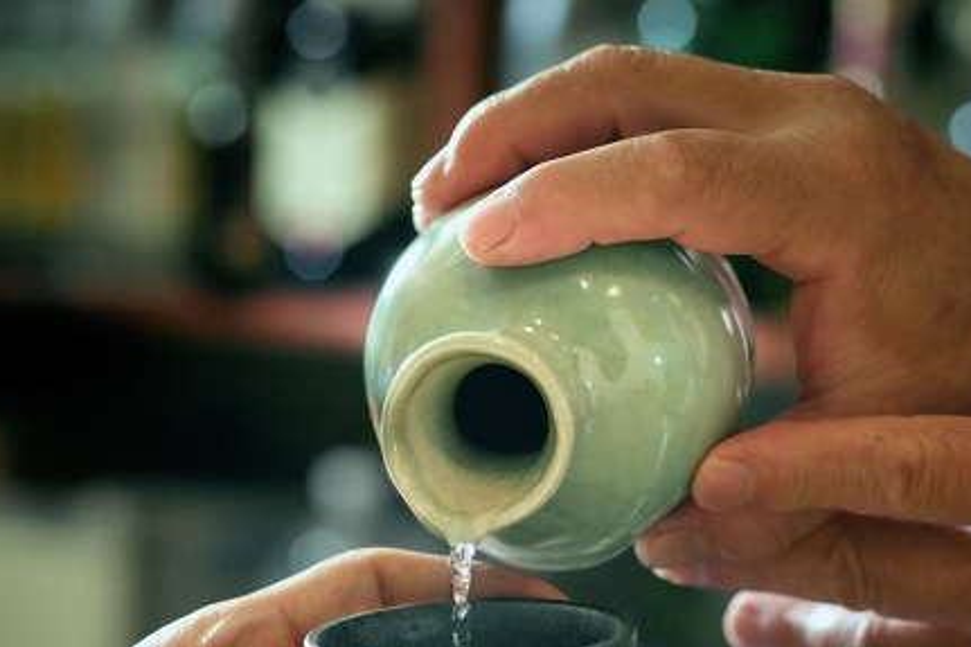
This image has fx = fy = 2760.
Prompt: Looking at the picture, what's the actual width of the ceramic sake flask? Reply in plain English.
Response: Close to 7.8 cm.

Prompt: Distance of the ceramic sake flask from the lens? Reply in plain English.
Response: 54.4 cm.

